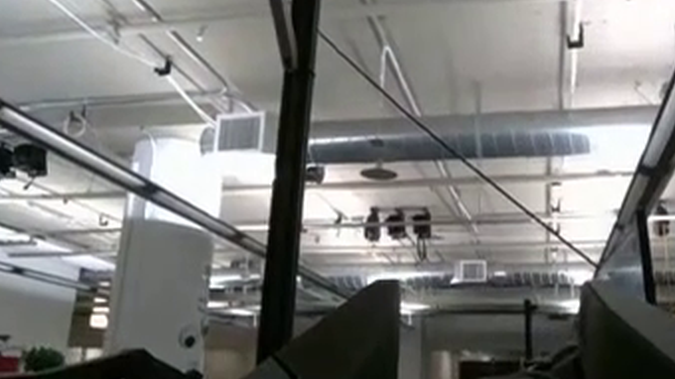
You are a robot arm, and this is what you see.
How distant is the surface at column 92, row 34 from the surface at column 219, row 30? In m, please.

0.68 meters

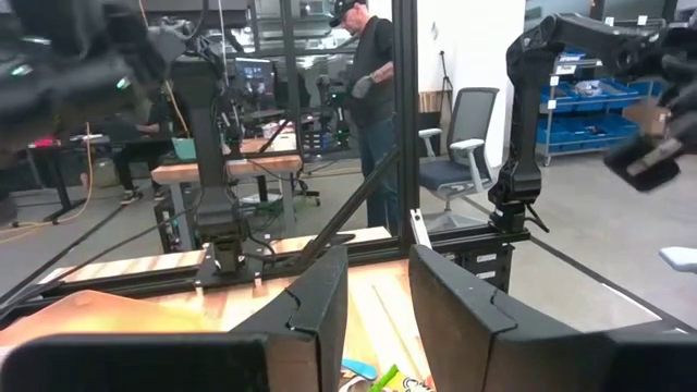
How distant is the surface at column 298, row 310 from the surface at column 58, row 322? In m, please.

0.66 meters

